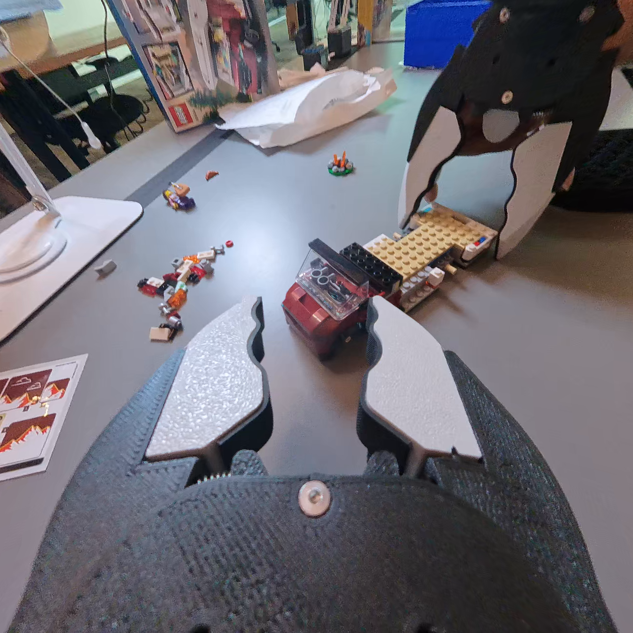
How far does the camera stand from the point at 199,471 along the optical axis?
60 millimetres

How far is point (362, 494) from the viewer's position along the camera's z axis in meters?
0.05

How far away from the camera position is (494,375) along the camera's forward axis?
170mm

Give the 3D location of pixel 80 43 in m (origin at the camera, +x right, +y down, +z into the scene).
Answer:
(-1.139, -1.318, 1.280)

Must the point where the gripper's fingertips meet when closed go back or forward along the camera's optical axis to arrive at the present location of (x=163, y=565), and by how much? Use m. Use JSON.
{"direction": "back", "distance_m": 0.103}

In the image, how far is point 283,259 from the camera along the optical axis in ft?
0.84

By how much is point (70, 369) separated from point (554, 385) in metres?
0.34

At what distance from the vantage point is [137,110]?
1688 mm

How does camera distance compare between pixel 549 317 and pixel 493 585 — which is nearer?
pixel 493 585

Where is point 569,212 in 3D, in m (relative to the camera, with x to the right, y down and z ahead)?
(0.239, -0.098, 0.250)

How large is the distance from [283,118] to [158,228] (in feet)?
0.75

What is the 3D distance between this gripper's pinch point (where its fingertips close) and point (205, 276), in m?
0.15

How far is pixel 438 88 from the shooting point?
19.2cm

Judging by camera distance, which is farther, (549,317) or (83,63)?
(83,63)

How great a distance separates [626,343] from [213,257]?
0.33 metres

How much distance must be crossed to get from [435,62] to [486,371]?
31.70 inches

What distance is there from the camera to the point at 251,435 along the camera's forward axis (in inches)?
2.77

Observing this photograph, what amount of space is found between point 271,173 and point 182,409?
36.0 cm

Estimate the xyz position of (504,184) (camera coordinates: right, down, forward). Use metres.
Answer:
(0.202, -0.142, 0.286)

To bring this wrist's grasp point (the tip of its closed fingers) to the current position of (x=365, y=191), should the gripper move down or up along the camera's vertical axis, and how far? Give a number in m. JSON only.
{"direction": "up", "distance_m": 0.136}

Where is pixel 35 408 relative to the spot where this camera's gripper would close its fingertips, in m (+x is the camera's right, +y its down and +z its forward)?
(-0.201, 0.075, 0.047)

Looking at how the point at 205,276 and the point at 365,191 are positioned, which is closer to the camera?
the point at 205,276

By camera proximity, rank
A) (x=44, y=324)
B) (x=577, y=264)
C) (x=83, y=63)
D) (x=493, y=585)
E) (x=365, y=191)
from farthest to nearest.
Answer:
(x=83, y=63), (x=365, y=191), (x=44, y=324), (x=577, y=264), (x=493, y=585)

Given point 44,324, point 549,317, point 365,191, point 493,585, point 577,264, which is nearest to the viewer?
point 493,585

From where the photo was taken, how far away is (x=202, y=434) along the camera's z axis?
6.5cm

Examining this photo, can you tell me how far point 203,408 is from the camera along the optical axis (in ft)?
0.23

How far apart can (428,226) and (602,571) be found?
224 millimetres
